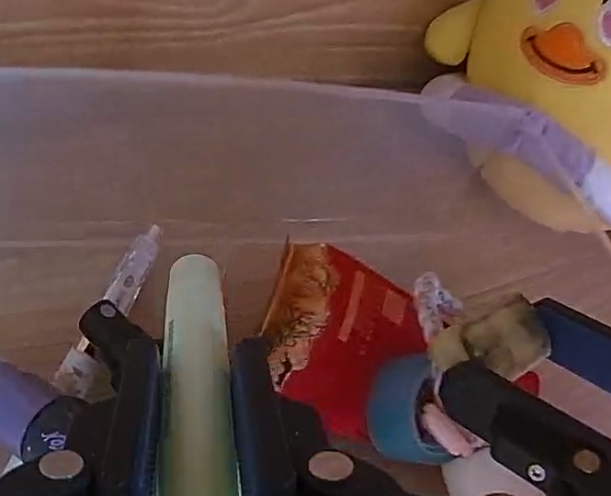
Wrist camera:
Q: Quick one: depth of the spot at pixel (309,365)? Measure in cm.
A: 17.7 centimeters
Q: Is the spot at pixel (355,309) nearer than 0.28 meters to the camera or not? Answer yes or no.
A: yes
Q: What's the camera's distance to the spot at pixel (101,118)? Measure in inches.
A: 7.0 inches
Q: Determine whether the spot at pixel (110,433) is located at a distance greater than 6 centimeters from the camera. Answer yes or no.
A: yes
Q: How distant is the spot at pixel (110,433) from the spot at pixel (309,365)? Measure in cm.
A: 9.7 centimeters
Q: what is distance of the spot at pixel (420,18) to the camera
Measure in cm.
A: 33.0 centimeters
